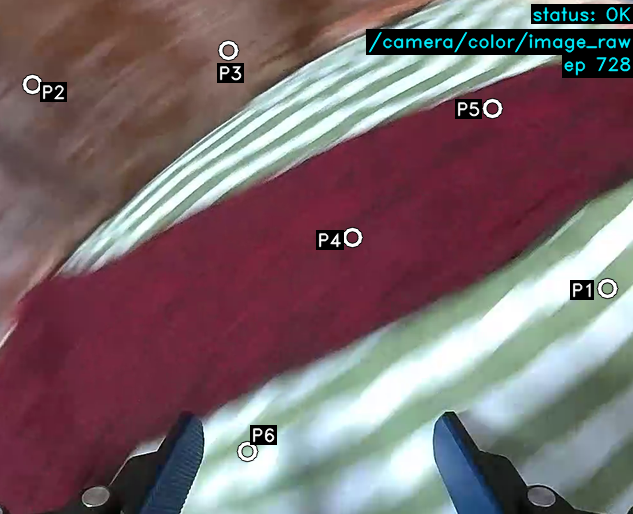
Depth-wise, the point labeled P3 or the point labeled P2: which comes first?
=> The point labeled P2.
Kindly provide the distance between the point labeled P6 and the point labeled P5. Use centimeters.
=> ~21.1cm.
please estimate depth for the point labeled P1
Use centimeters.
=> ~11.3cm.
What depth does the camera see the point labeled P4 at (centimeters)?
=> ~18.5cm.
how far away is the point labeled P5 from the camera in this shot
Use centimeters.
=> ~19.4cm.
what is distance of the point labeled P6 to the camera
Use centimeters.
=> ~14.6cm.
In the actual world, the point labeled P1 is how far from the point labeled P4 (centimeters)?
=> ~11.4cm.
